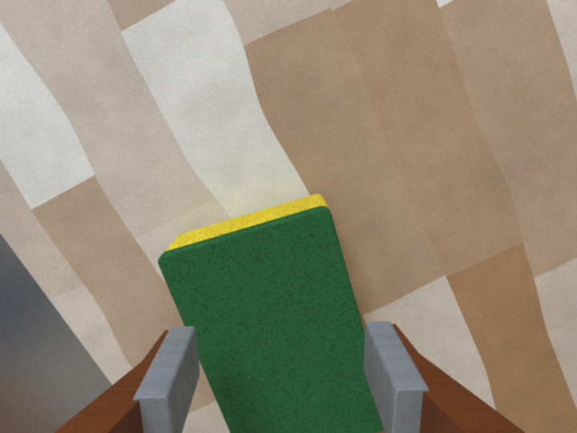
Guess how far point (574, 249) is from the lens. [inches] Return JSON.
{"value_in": 7.2}
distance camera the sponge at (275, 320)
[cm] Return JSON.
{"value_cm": 15.7}
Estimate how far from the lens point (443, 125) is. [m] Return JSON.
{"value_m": 0.166}
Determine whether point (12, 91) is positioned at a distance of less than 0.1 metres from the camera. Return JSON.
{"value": false}
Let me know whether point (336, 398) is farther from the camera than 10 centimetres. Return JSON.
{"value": true}
